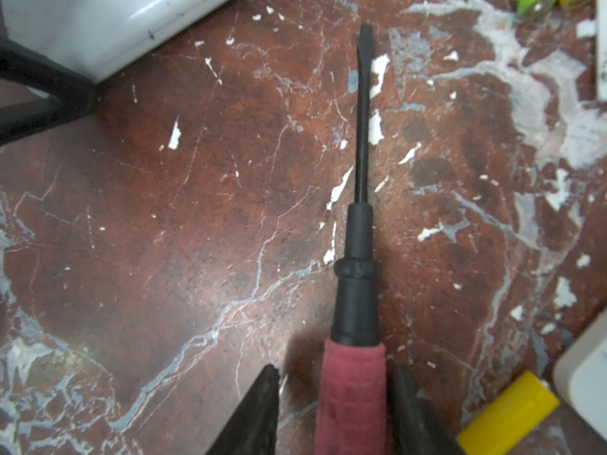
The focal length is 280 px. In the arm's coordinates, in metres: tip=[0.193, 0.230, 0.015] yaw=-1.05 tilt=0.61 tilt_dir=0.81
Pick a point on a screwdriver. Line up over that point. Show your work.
Screwdriver: pixel (350, 410)
Spot straight below the gripper: (327, 378)
Gap right in the image ≈ 0.010 m
Gap up in the image ≈ -0.003 m
Image right, in the arm's axes = (cos(yaw), sin(yaw)) = (cos(-1.05), sin(-1.05)) = (0.498, -0.867)
Image up, in the arm's axes = (-sin(yaw), cos(yaw)) = (0.867, 0.498)
Move = gap right × image right + gap up × image up = 0.010 × (0.498, -0.867) + (-0.003) × (0.867, 0.498) = (0.002, -0.010) m
Goal = tip + move = (0.193, 0.230) + (0.002, -0.010) = (0.195, 0.220) m
Distance to move = √(0.002² + (-0.010)²) = 0.010 m
Lined up already (within 0.02 m)? 0.010 < 0.02, so yes
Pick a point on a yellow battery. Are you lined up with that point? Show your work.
Yellow battery: pixel (528, 401)
Spot straight below the gripper: (327, 378)
Gap right in the image ≈ 0.061 m
Gap up in the image ≈ -0.002 m
Image right, in the arm's axes = (cos(yaw), sin(yaw)) = (cos(-1.05), sin(-1.05)) = (0.498, -0.867)
Image up, in the arm's axes = (-sin(yaw), cos(yaw)) = (0.867, 0.498)
Move = gap right × image right + gap up × image up = 0.061 × (0.498, -0.867) + (-0.002) × (0.867, 0.498) = (0.029, -0.054) m
Goal = tip + move = (0.193, 0.230) + (0.029, -0.054) = (0.222, 0.176) m
Distance to move = √(0.029² + (-0.054)²) = 0.061 m
Lined up (within 0.02 m)? 0.061 ≥ 0.02, so no
